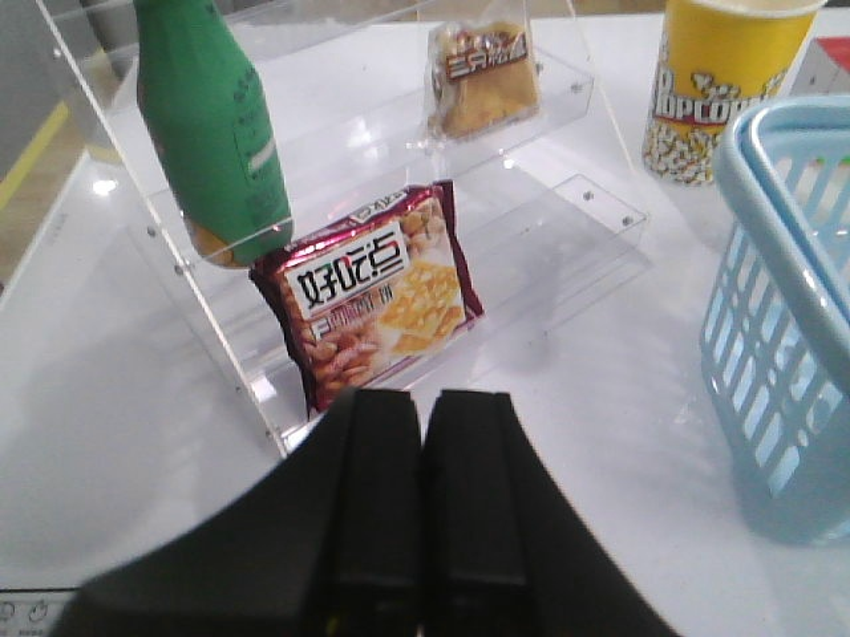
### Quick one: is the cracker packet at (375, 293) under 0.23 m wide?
Yes.

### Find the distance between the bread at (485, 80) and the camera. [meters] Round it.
0.46 m.

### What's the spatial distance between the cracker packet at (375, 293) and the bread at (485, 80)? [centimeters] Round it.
18 cm.

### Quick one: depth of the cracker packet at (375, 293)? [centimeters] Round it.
41 cm.

